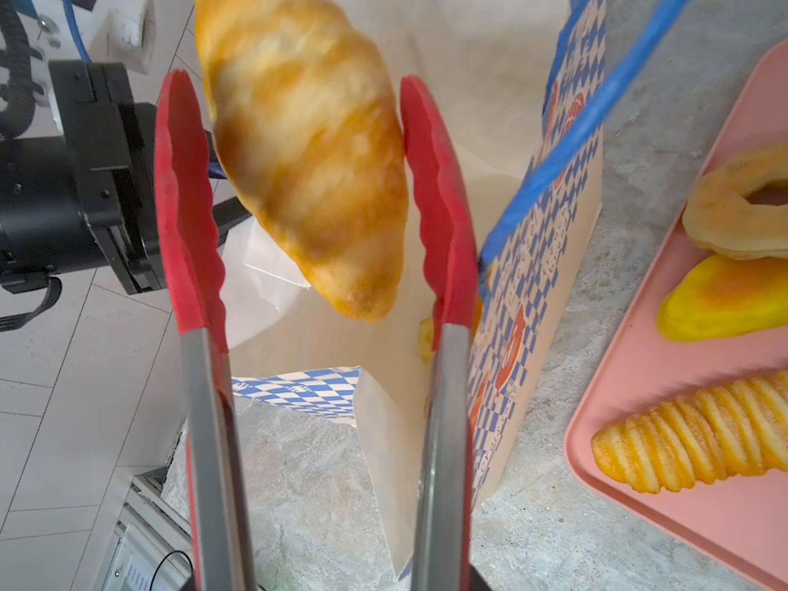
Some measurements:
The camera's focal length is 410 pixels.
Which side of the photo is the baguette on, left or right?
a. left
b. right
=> b.
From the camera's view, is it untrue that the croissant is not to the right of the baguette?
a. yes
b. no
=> b.
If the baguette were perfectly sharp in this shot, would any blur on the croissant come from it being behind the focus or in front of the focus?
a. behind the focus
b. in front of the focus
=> b.
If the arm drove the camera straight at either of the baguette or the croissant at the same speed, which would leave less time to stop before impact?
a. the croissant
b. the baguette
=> a.
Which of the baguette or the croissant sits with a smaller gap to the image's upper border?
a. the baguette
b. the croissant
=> b.
